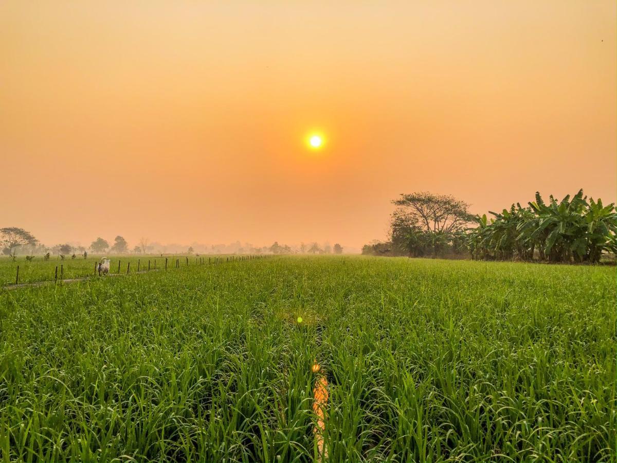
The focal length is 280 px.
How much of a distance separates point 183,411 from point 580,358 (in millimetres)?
4767

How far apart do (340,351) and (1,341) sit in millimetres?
5571

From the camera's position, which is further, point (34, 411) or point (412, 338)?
point (412, 338)

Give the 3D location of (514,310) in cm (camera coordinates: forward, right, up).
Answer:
(555, 404, -155)

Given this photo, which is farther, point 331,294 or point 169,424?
point 331,294

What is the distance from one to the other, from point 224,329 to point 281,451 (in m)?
2.65

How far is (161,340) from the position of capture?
4359 mm

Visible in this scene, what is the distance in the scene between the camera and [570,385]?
2.92m

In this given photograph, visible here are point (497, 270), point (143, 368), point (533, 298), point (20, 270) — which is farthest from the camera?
point (20, 270)

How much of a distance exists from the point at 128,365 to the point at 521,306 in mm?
7229

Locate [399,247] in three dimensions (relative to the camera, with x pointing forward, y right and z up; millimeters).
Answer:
(51812, 16600, -2868)

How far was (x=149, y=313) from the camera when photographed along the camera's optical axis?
5.87 m

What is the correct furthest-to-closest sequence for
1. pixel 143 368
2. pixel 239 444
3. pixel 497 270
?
pixel 497 270 > pixel 143 368 > pixel 239 444

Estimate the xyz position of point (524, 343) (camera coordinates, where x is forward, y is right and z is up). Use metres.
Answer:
(4.05, 3.09, -1.60)

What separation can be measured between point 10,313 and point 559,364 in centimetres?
995

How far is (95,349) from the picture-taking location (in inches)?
162

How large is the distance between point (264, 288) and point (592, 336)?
765 cm

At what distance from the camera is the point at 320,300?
24.6 feet

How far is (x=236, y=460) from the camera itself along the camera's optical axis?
7.26 ft

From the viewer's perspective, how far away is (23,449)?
2441 millimetres

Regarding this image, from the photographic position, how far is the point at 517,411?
2.55 m

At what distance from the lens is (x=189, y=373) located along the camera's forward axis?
3246mm
